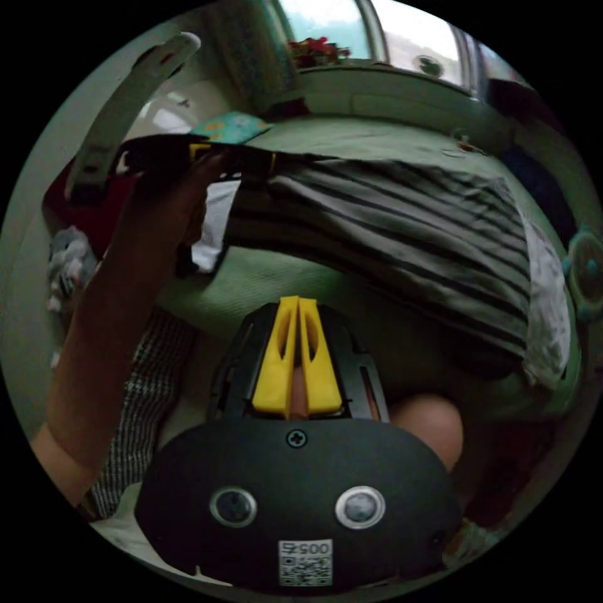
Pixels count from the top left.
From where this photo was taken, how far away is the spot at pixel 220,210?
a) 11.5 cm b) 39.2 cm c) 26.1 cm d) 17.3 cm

b) 39.2 cm

